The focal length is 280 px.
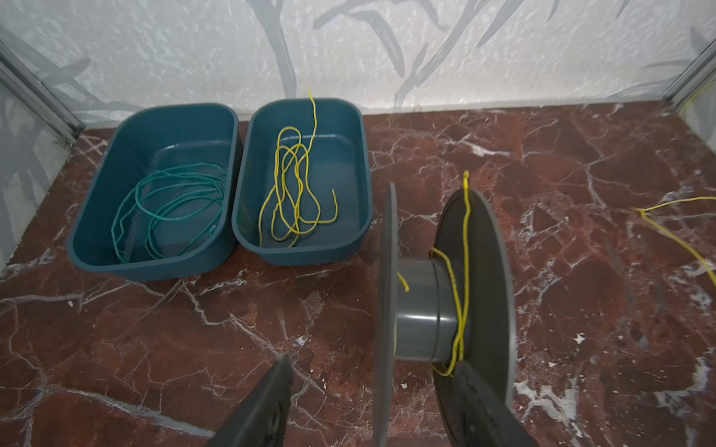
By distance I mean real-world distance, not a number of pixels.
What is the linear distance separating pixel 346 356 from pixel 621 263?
0.391 metres

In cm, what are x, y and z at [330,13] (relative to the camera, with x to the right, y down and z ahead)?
(-4.0, -29.7, 41.8)

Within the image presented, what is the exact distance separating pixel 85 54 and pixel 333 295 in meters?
0.505

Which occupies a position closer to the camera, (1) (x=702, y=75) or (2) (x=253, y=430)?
(2) (x=253, y=430)

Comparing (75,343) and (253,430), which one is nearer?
(253,430)

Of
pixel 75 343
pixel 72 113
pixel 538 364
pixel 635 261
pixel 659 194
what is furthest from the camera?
pixel 72 113

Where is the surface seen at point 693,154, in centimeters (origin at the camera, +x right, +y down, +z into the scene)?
(60.2, -11.7, 46.6)

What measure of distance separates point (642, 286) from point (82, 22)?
835mm

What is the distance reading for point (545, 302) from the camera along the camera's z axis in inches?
13.53

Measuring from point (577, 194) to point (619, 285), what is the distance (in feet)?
0.459

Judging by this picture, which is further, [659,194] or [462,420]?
[659,194]

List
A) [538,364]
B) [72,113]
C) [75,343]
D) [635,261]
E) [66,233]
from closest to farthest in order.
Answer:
[538,364] → [75,343] → [635,261] → [66,233] → [72,113]

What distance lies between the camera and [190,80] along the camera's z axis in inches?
19.03

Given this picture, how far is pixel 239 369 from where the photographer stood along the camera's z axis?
0.314 m

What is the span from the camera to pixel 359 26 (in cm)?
43.5

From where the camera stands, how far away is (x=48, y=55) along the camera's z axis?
436 mm

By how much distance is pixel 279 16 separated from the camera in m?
0.418

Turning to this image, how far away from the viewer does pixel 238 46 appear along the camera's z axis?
0.446 metres

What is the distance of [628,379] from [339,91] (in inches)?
22.22

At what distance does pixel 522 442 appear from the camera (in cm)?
6.0

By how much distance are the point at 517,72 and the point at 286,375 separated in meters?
0.622

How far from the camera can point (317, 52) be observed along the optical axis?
0.462 meters

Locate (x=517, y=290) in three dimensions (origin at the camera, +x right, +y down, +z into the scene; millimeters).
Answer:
(208, 81, 351)
